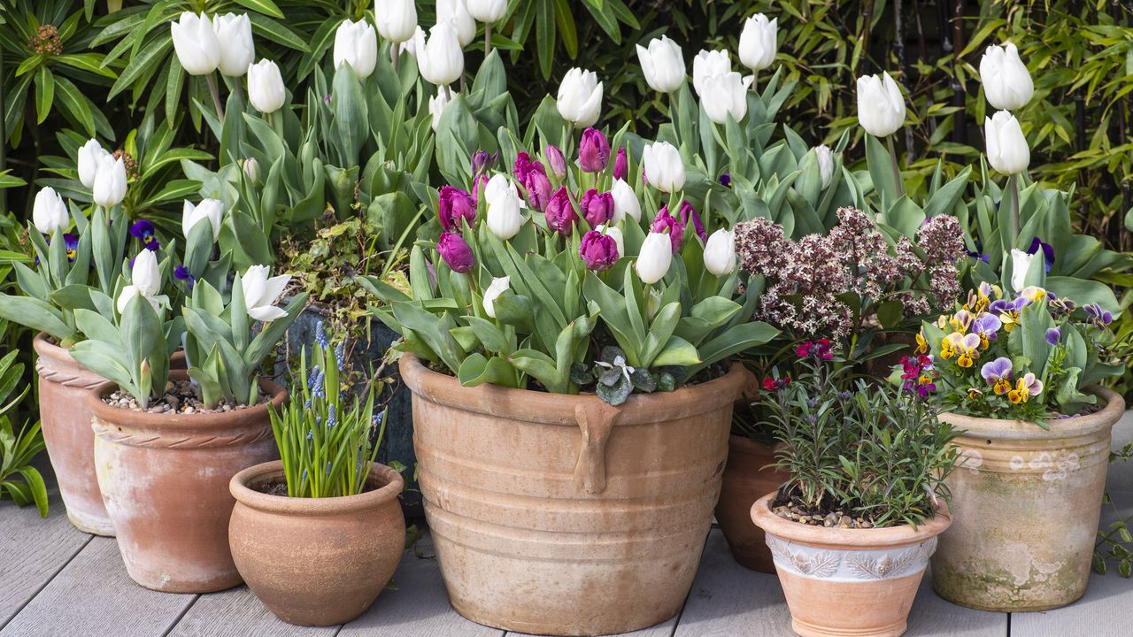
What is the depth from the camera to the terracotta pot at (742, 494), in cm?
246.5
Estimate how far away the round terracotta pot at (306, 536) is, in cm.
217.4
